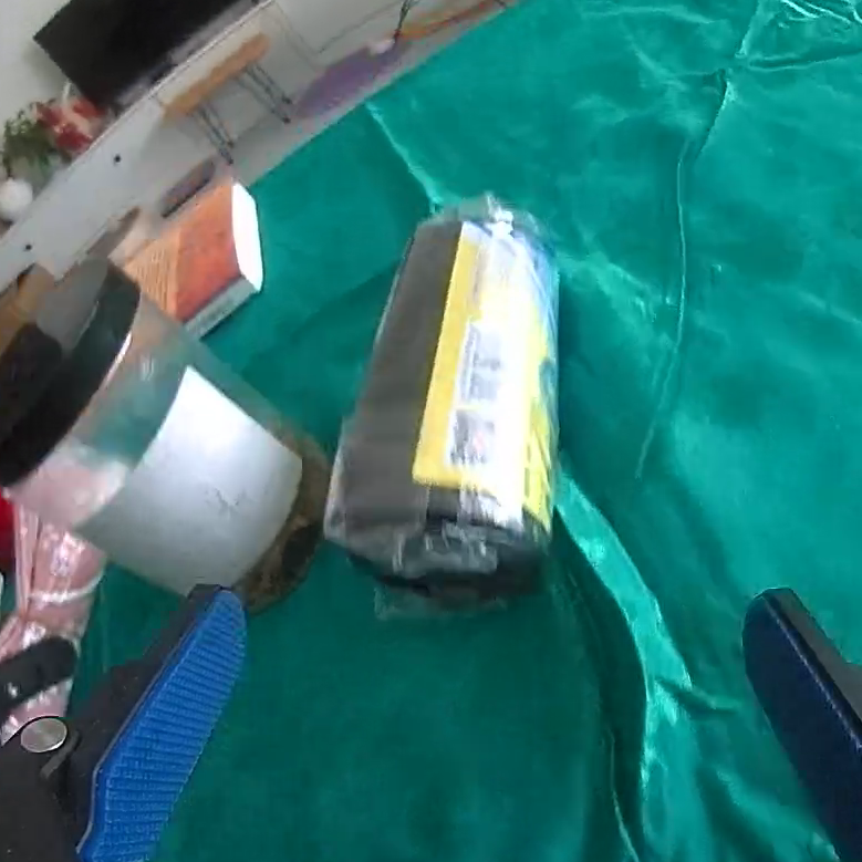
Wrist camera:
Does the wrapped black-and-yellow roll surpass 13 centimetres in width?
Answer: no
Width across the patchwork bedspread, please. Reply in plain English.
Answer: I can't answer that: there isn't a patchwork bedspread in the photo.
